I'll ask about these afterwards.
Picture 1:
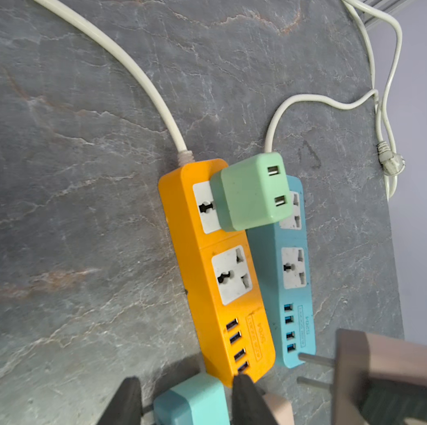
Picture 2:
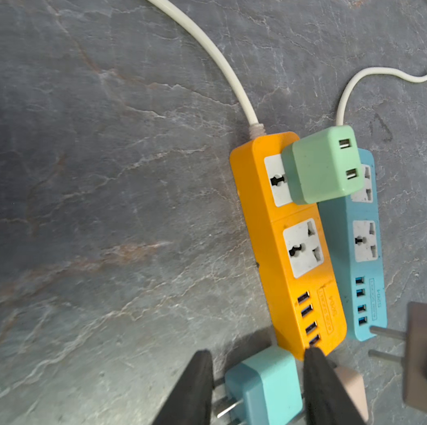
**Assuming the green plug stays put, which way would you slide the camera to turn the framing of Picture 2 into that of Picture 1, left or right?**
right

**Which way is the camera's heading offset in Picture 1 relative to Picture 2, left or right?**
right

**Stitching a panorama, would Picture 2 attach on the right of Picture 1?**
no

